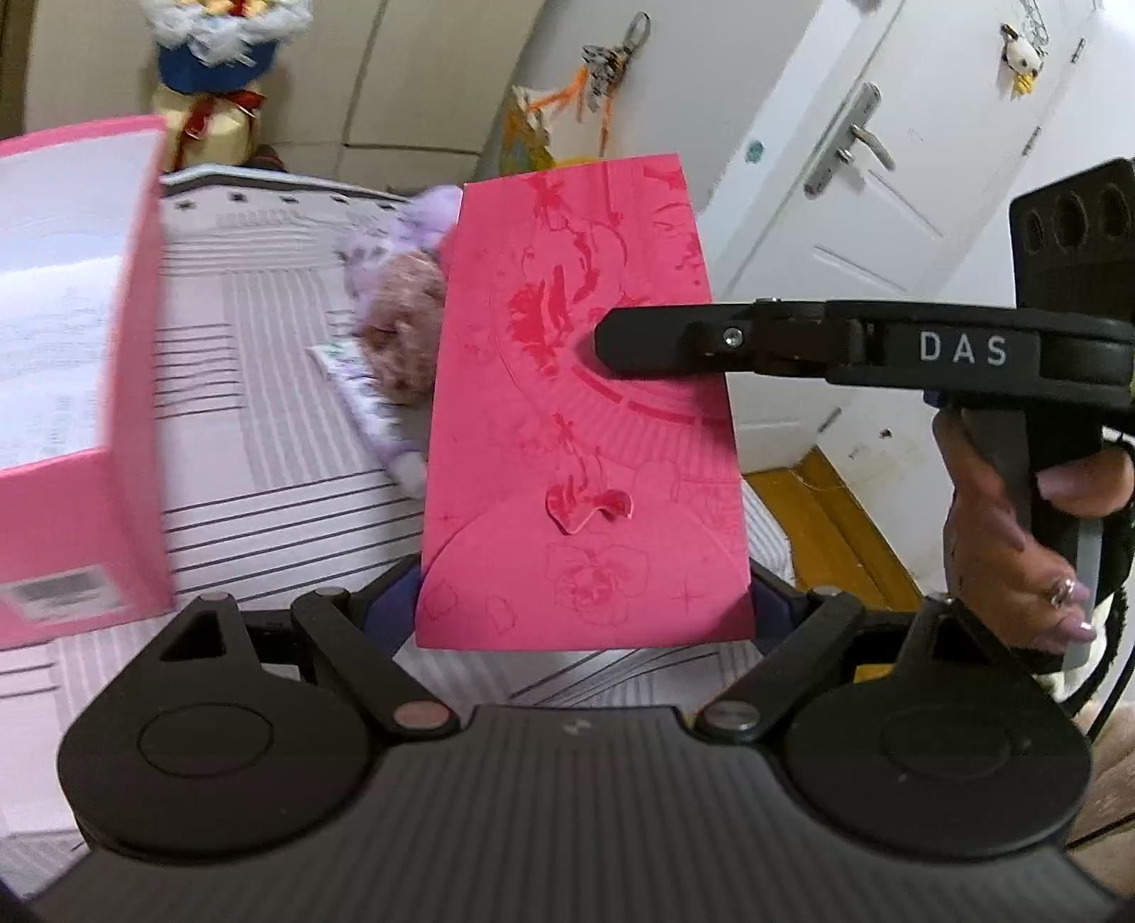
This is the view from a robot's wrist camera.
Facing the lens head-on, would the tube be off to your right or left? right
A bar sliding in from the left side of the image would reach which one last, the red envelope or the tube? the red envelope
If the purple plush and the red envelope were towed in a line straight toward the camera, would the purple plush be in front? no
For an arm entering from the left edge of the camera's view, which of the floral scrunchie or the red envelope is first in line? the floral scrunchie
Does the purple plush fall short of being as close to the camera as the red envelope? yes
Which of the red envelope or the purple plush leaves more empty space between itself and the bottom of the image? the purple plush
